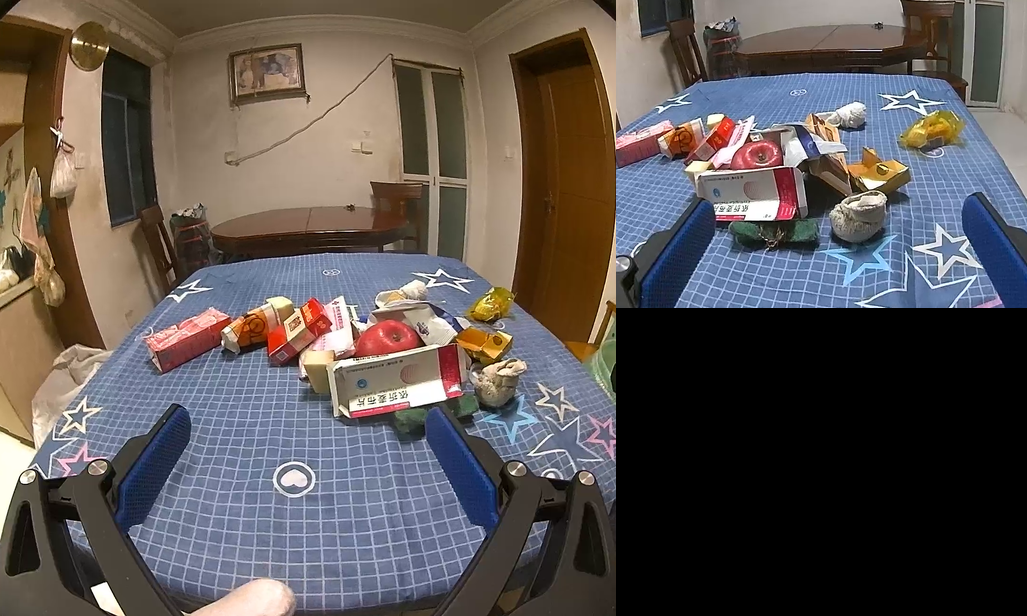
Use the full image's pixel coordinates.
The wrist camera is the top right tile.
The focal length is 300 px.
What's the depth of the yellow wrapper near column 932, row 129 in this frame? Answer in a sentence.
Seen from the camera, the yellow wrapper near column 932, row 129 lies at a depth of 45.7 centimeters.
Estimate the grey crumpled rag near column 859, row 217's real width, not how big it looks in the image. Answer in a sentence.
To fit around the grey crumpled rag near column 859, row 217, the fingers should spread 5.8 centimeters.
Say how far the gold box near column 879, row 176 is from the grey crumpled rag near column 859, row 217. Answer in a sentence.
Between the gold box near column 879, row 176 and the grey crumpled rag near column 859, row 217, the distance is 7.4 centimeters.
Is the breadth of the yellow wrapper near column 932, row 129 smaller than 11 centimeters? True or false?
true
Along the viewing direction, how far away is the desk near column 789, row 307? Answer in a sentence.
From the lens, the desk near column 789, row 307 is about 22.0 centimeters away.
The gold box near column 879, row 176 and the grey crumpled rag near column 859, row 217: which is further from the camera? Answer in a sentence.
Depth comparison of the gold box near column 879, row 176 and the grey crumpled rag near column 859, row 217: the farther is the gold box.
